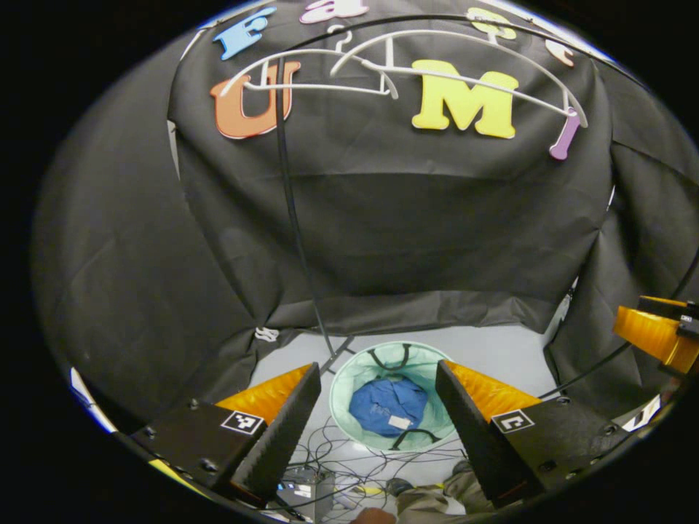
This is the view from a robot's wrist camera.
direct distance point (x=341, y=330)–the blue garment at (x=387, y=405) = 54 cm
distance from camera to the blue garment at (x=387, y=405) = 65 cm
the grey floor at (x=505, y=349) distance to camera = 89 cm
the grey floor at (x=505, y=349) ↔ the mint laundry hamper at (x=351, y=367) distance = 83 cm
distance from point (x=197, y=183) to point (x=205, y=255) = 31 cm
